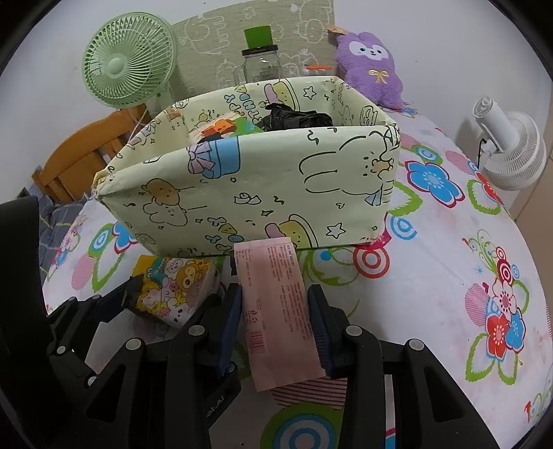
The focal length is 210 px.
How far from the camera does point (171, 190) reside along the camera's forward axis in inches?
4.24

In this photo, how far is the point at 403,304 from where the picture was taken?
123mm

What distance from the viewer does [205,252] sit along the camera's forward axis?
16.1cm

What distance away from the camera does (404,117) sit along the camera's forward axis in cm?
30.7

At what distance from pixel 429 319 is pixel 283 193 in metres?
0.131

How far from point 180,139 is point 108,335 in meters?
0.221

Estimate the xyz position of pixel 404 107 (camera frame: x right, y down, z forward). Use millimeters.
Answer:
(287, -286, 343)

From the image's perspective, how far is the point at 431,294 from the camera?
12.2 centimetres

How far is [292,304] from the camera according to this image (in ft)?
0.377

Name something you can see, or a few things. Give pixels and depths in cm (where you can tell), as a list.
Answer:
- orange-printed pack (221, 129): 16.0 cm
- pink pack (280, 311): 11.3 cm
- green lid (259, 38)
- purple plush toy (370, 66): 29.3 cm
- green fan (128, 69)
- white fan (508, 145)

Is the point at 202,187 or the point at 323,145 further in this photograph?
the point at 202,187

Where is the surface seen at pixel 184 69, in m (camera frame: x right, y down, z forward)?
(-0.240, -0.444, 0.398)

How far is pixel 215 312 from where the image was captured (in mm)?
91

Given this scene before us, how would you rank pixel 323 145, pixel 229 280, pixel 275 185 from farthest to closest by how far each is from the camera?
pixel 229 280
pixel 275 185
pixel 323 145

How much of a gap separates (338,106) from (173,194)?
0.528 ft

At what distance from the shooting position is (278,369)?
3.83 inches

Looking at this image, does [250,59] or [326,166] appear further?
[250,59]

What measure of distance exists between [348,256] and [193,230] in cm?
11.5
